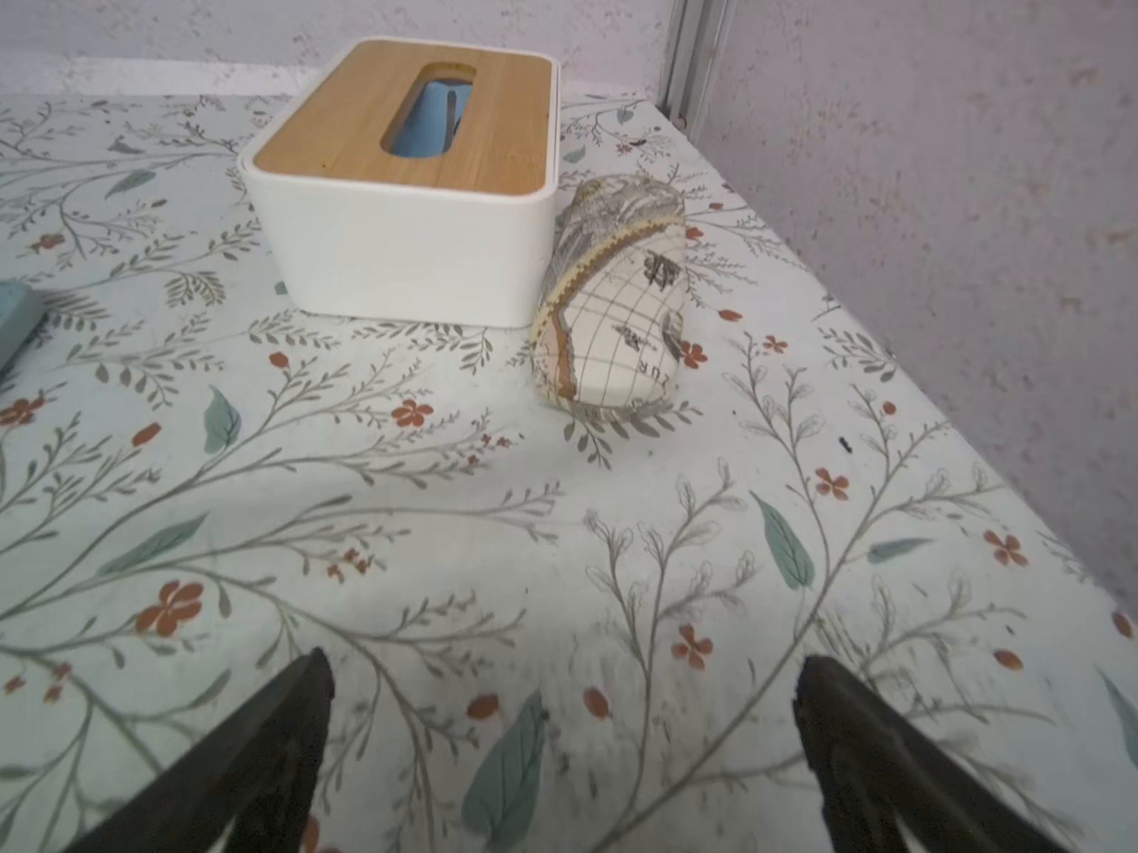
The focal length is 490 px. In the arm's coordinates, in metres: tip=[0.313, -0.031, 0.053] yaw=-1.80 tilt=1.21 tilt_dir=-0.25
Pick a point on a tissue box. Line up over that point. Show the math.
Tissue box: pixel (406, 249)
Where the gripper would land: (552, 737)
Gap right in the picture ≈ -0.064 m
Gap up in the picture ≈ 0.152 m
Picture right, in the arm's axes = (cos(yaw), sin(yaw)) = (cos(-1.80), sin(-1.80)) = (-0.227, -0.974)
Picture up, in the arm's axes = (-sin(yaw), cos(yaw)) = (0.974, -0.227)
Move = gap right × picture right + gap up × picture up = -0.064 × (-0.227, -0.974) + 0.152 × (0.974, -0.227) = (0.163, 0.028) m
Target = tip + move = (0.313, -0.031) + (0.163, 0.028) = (0.476, -0.003) m
Length of the move = √(0.163² + 0.028²) = 0.165 m
Lined up already (within 0.02 m)? 0.165 ≥ 0.02, so no
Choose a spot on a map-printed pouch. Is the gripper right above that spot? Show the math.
Map-printed pouch: pixel (611, 318)
Where the gripper would land: (552, 737)
Gap right in the picture ≈ 0.019 m
Gap up in the picture ≈ 0.122 m
Picture right, in the arm's axes = (cos(yaw), sin(yaw)) = (cos(-1.80), sin(-1.80)) = (-0.227, -0.974)
Picture up, in the arm's axes = (-sin(yaw), cos(yaw)) = (0.974, -0.227)
Move = gap right × picture right + gap up × picture up = 0.019 × (-0.227, -0.974) + 0.122 × (0.974, -0.227) = (0.115, -0.046) m
Target = tip + move = (0.313, -0.031) + (0.115, -0.046) = (0.428, -0.077) m
Length of the move = √(0.115² + (-0.046)²) = 0.124 m
Lined up (within 0.02 m)? 0.124 ≥ 0.02, so no
